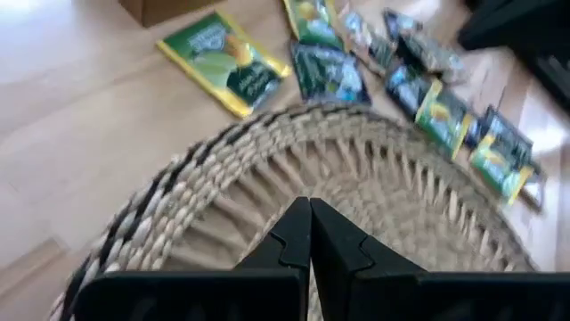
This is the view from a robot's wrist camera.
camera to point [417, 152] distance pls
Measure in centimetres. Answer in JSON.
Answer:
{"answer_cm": 25.6}
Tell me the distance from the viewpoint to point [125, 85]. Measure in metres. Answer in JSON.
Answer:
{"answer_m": 0.167}
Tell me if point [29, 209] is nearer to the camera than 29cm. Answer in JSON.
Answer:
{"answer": true}
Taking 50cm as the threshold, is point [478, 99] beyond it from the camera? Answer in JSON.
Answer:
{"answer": false}
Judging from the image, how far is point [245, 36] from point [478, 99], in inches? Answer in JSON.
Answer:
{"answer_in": 13.0}
